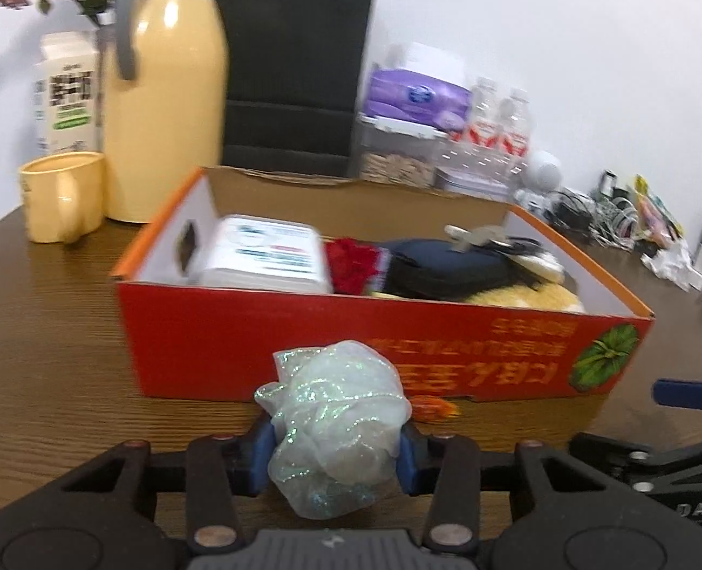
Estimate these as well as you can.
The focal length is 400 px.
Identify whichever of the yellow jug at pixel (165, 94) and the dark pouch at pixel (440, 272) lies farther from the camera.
yellow jug

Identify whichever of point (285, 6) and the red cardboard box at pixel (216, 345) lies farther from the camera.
point (285, 6)

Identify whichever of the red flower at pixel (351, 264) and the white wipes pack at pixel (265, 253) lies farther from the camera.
red flower

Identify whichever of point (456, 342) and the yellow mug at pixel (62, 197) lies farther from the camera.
yellow mug at pixel (62, 197)

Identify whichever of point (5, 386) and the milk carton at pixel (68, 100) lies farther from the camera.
milk carton at pixel (68, 100)

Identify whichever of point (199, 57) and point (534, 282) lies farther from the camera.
point (199, 57)

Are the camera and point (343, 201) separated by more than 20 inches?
No.

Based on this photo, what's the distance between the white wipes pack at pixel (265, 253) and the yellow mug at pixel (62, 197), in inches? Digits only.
9.3

